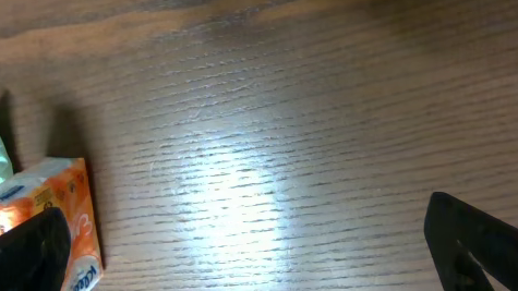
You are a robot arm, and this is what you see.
Fingertips to the orange box at (45, 196): how far? A rough figure will do. roughly 10 cm
